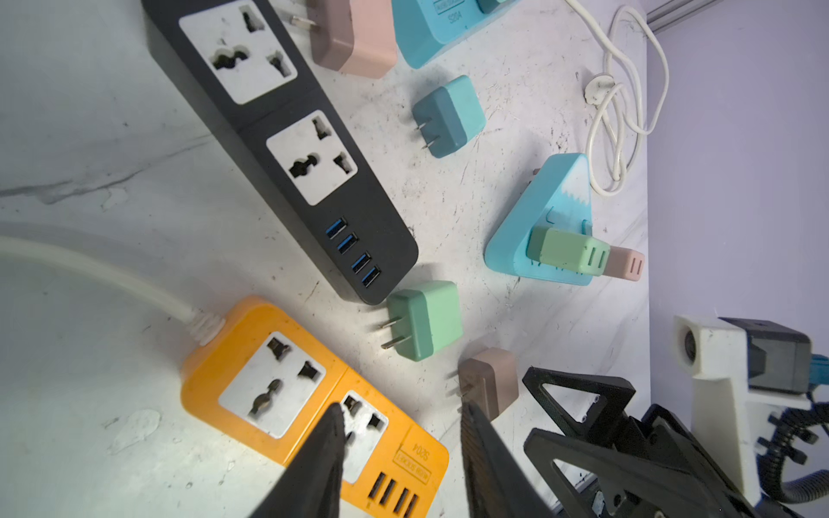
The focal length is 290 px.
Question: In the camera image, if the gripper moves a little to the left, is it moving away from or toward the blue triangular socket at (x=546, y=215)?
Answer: Away from.

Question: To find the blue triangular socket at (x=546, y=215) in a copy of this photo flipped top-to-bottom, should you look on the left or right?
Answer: Right.

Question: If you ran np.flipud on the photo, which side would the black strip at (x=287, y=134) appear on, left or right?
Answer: Left.

